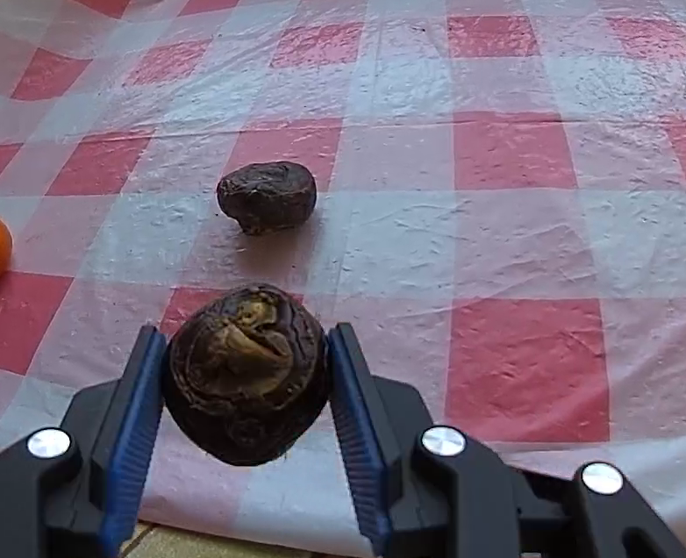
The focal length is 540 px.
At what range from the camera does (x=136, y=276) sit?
0.23 m

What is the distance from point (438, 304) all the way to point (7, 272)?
0.22 meters

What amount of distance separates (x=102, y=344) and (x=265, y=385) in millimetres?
133

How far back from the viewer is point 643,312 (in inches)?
7.12

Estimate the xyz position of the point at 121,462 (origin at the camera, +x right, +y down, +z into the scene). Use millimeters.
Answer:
(-34, 30, 78)

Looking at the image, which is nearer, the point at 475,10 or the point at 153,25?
the point at 475,10

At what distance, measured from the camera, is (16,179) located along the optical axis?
0.976ft

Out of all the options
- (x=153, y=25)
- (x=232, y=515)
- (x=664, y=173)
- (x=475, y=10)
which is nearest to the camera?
(x=232, y=515)

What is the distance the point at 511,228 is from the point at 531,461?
3.80 inches

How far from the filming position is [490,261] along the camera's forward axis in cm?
20.7

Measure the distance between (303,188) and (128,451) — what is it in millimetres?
154

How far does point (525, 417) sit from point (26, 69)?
0.44 m

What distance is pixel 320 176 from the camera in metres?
0.25

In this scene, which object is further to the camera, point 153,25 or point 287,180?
point 153,25

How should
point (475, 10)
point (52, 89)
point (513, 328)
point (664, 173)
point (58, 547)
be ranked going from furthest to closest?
1. point (52, 89)
2. point (475, 10)
3. point (664, 173)
4. point (513, 328)
5. point (58, 547)

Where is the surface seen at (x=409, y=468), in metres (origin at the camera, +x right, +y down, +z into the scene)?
(0.011, 0.030, 0.082)

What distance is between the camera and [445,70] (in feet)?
0.95

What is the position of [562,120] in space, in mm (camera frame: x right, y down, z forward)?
(114, -75, 250)

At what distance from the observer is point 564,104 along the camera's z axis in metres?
0.26

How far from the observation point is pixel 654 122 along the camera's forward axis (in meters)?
0.24

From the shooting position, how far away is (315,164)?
25.8 cm

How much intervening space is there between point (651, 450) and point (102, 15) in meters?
0.50

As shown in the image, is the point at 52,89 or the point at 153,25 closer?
the point at 52,89
